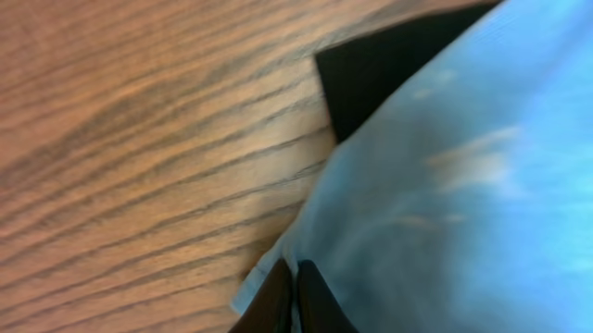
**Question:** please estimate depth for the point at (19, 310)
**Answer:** The depth is 13.1 centimeters.

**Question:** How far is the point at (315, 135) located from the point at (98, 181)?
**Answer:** Looks like 8.8 centimeters.

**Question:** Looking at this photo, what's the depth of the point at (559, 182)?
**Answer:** It's roughly 9.0 centimeters from the lens.

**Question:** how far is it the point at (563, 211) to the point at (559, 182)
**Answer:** Just about 0.9 centimeters.

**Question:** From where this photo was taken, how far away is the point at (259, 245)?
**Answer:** Maybe 11.0 centimeters.

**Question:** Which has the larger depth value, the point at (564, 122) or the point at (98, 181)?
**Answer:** That would be the point at (98, 181).

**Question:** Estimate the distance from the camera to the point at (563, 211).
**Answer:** I'd say 9.1 centimeters.

